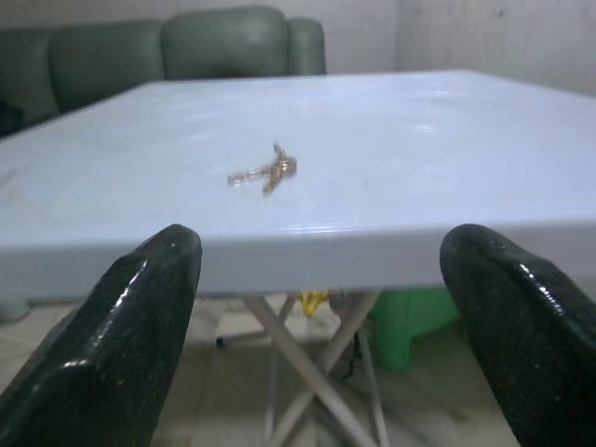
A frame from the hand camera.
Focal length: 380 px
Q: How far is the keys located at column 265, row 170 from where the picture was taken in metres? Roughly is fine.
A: 0.32
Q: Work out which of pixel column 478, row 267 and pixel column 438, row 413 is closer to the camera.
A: pixel column 478, row 267
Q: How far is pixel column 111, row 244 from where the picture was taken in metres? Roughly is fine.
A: 0.24
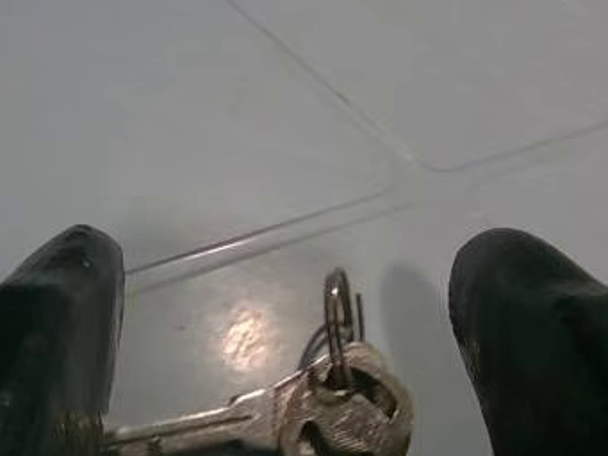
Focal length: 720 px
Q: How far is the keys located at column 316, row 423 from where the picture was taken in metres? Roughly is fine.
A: 0.12
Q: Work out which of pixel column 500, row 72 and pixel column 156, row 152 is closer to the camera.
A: pixel column 156, row 152
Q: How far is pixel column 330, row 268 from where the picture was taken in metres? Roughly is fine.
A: 0.15
